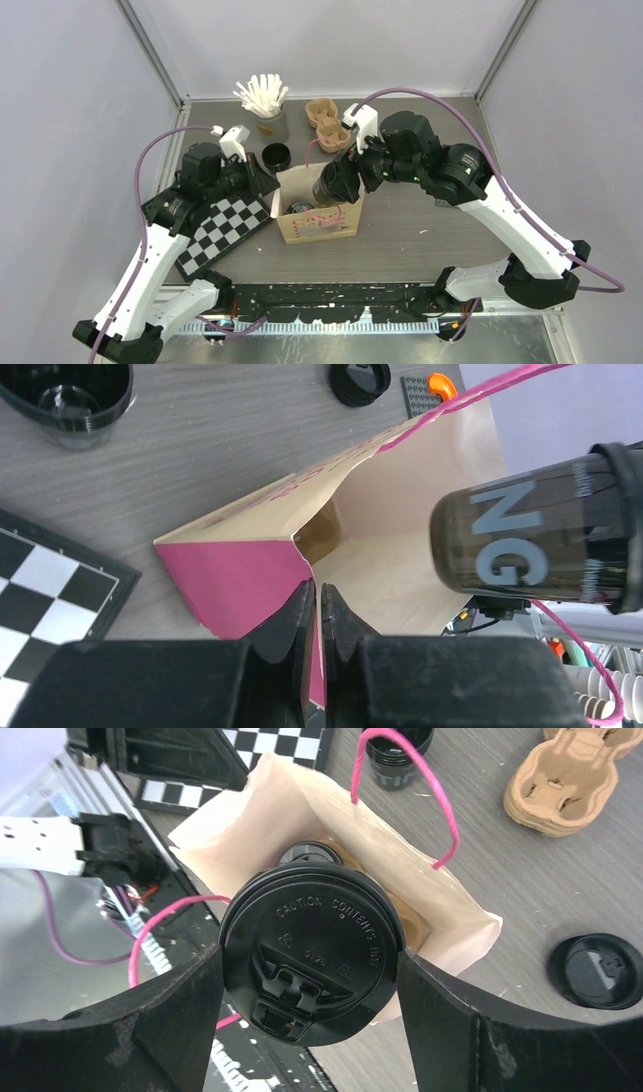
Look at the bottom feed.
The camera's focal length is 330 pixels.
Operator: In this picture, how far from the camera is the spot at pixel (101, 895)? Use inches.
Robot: 22.5 in
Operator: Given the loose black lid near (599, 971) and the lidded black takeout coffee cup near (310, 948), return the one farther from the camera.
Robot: the loose black lid
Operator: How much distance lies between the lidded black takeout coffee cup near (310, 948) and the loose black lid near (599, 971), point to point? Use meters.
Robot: 0.443 m
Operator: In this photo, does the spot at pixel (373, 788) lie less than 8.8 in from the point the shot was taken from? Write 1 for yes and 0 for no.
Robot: 0
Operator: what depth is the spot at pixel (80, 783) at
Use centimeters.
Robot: 61.0 cm
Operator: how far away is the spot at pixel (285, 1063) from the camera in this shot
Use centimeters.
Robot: 48.6 cm
